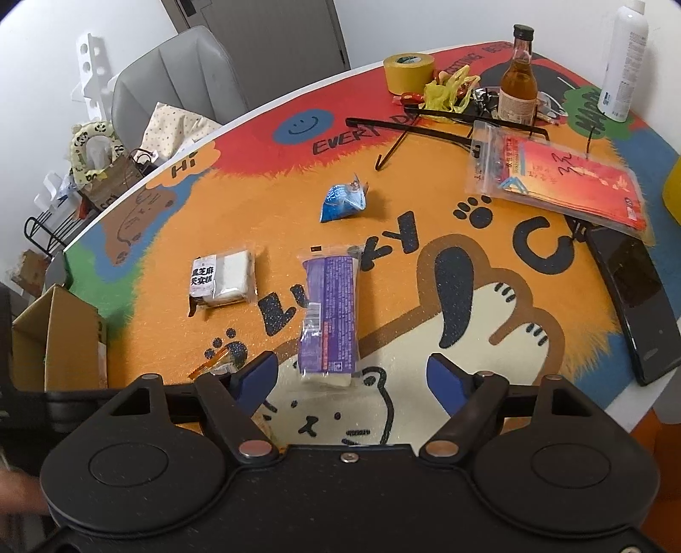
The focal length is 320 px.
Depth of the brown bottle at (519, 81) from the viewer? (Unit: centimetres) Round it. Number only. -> 29
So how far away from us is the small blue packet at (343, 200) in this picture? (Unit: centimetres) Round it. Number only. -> 30
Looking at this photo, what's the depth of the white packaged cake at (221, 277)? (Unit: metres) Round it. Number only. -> 0.30
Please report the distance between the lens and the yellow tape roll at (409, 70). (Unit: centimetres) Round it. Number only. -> 39
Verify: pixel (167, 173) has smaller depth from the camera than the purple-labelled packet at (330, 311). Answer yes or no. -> No.
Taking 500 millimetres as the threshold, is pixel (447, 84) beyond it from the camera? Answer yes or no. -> No.
